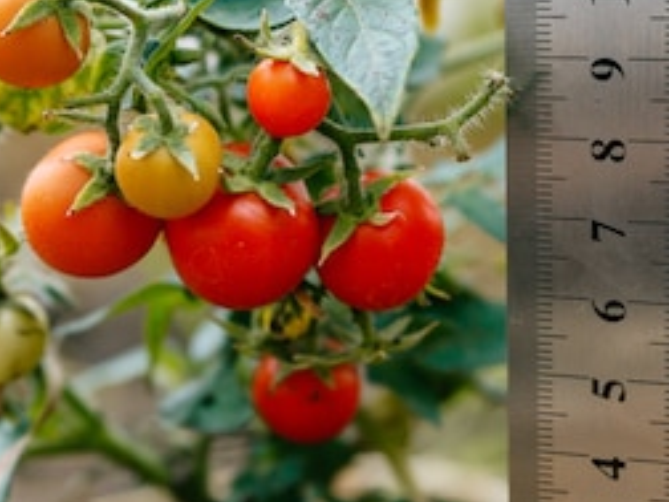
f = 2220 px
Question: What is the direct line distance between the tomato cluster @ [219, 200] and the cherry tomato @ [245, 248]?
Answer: about 0.007 m

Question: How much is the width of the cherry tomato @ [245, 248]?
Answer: about 0.017 m

